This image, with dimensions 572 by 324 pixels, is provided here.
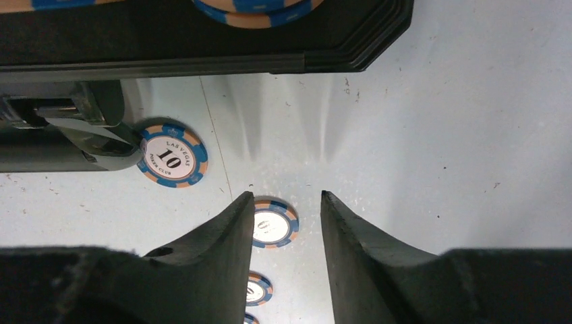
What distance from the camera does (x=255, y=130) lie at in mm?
147

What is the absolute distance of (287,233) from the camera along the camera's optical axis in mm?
186

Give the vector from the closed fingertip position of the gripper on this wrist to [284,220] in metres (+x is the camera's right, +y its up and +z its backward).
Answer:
(-0.002, -0.018, -0.030)

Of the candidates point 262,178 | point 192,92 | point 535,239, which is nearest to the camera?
point 192,92

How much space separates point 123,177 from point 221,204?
5.8cm

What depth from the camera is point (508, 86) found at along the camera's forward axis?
13.1 centimetres

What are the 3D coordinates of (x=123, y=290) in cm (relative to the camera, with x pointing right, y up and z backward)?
(-2.1, -1.6, -3.6)

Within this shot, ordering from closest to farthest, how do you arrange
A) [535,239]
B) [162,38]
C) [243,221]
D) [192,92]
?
1. [162,38]
2. [243,221]
3. [192,92]
4. [535,239]

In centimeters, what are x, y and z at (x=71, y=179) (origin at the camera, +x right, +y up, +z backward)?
(-12.7, -1.0, -16.8)

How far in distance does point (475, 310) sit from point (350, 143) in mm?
121

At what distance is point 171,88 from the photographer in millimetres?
136

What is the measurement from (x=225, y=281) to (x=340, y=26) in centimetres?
7.2

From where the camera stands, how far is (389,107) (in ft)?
0.46

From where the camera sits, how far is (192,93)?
0.14 m

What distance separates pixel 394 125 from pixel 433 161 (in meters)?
0.03

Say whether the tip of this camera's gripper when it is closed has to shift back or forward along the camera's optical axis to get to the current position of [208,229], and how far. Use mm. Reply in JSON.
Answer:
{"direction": "back", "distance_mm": 56}

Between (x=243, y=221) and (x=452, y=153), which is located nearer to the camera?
(x=243, y=221)

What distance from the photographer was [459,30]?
0.12 metres

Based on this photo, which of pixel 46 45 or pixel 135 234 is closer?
pixel 46 45

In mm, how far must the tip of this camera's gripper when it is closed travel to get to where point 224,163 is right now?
40

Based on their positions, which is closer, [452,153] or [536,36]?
[536,36]

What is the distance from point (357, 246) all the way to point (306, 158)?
8.2 centimetres

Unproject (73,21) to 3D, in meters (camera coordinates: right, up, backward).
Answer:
(-0.052, 0.034, -0.069)

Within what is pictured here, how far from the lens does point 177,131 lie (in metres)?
0.15

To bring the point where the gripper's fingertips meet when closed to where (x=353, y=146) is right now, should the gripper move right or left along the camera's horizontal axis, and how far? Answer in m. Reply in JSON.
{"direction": "right", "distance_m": 0.034}

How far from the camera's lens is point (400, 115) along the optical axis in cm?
14.1
